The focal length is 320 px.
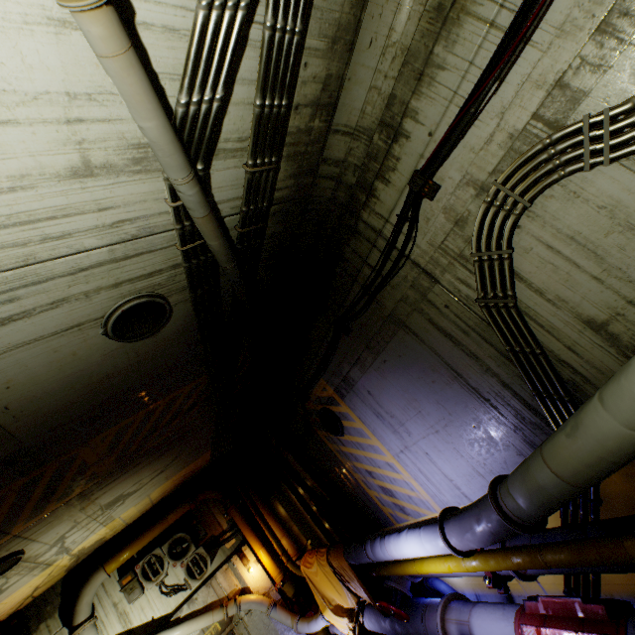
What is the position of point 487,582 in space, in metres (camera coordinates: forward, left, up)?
(4.85, -2.60, -4.05)

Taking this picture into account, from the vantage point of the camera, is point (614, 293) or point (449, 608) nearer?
point (614, 293)

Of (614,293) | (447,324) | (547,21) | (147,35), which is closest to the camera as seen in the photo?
(147,35)

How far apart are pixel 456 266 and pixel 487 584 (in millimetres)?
4904

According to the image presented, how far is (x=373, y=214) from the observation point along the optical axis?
4727 millimetres

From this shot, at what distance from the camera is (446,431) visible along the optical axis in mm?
5453

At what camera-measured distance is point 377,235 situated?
4.83m

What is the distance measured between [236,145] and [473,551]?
6.25 metres

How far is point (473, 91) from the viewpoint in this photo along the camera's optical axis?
3223mm

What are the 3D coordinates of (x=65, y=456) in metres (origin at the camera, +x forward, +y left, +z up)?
(5.30, 4.20, -2.33)

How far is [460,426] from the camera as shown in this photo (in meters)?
5.20

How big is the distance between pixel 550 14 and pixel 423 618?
9483 millimetres

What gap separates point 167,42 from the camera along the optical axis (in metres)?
2.36

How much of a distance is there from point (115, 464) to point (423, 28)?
354 inches

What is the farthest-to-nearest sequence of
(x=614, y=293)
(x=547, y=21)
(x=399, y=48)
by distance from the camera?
(x=399, y=48)
(x=614, y=293)
(x=547, y=21)

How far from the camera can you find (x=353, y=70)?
3736 millimetres

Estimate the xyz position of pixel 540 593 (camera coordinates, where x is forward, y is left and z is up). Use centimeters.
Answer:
(541, -380, -471)

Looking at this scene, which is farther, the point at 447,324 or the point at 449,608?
the point at 449,608

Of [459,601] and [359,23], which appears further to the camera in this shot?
[459,601]

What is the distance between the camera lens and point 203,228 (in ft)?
11.6

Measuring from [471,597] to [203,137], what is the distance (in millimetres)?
9573

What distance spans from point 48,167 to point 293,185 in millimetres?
2751

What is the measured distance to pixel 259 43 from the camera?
2812mm
